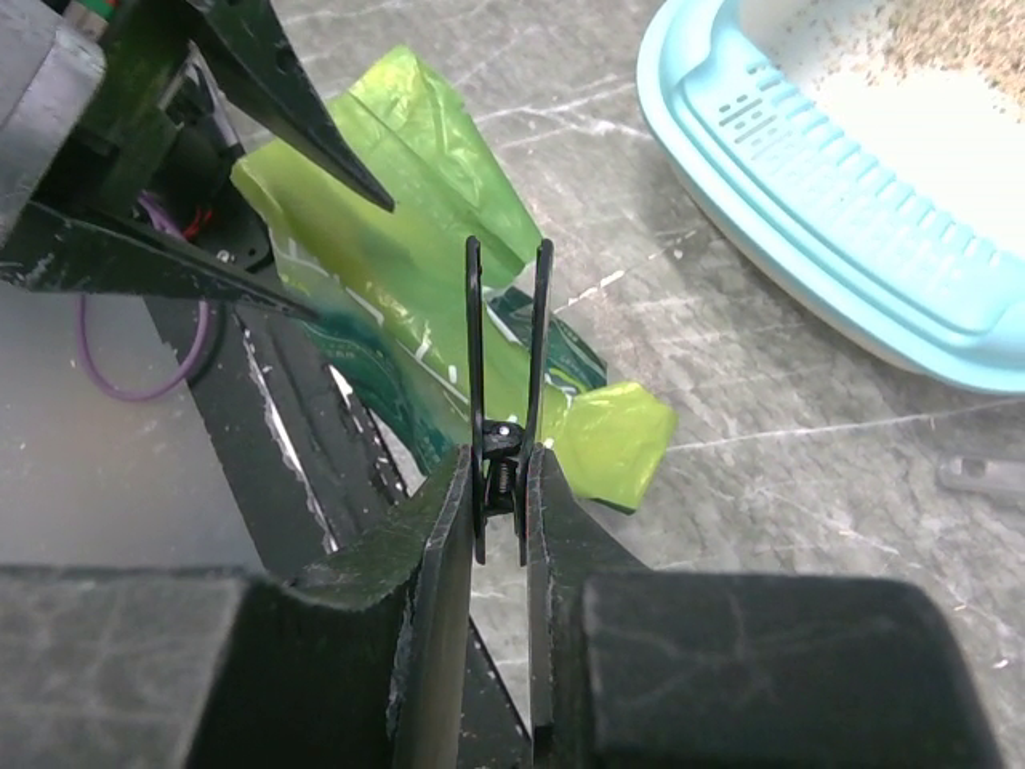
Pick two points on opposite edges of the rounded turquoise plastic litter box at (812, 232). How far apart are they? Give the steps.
Actual size ≈ 8.7 cm
Edge pixels: (772, 277), (878, 161)
Apparent size = √((878 - 772)² + (277 - 161)²) = 157 px
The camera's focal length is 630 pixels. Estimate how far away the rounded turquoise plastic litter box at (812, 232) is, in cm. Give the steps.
Depth = focal length × actual size / apparent size = 630 × 8.7 / 157 = 34.9 cm
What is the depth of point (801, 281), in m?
0.352
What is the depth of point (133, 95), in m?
0.176
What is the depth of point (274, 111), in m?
0.208
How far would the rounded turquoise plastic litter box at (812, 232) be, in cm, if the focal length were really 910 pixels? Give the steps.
Depth = focal length × actual size / apparent size = 910 × 8.7 / 157 = 50.4 cm
